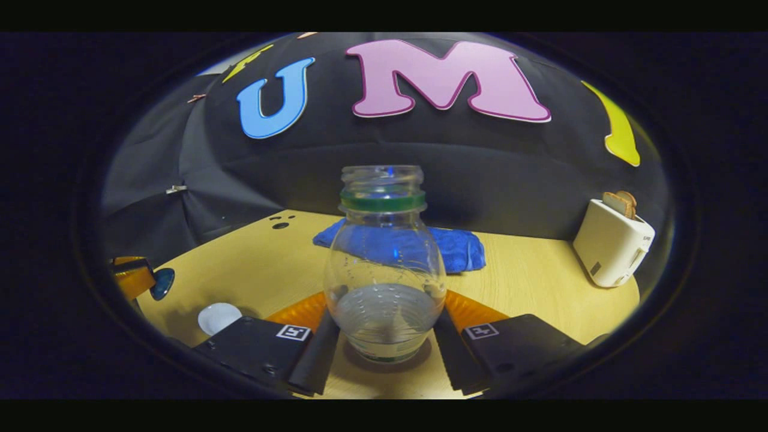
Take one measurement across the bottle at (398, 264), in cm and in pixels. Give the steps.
Real size ≈ 5.8 cm
Opposite edges: (327, 264), (443, 264)
Apparent size = 443 - 327 = 116 px
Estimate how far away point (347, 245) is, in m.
0.088
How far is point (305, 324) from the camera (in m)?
0.091
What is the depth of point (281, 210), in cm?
67.7
